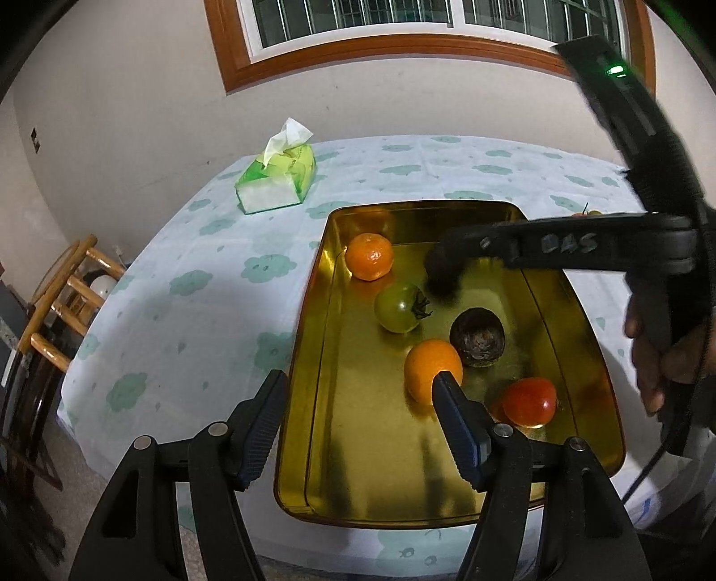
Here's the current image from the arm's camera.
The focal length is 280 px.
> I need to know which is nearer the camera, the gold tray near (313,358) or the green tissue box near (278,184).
The gold tray
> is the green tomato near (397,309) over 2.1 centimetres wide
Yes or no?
Yes
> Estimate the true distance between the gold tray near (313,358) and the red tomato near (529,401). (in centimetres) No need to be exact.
Approx. 13 centimetres
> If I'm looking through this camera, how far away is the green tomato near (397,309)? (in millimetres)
Approx. 182 millimetres
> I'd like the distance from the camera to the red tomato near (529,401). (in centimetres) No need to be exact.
Approx. 13 centimetres
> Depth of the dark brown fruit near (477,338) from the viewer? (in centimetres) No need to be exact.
Approx. 16 centimetres
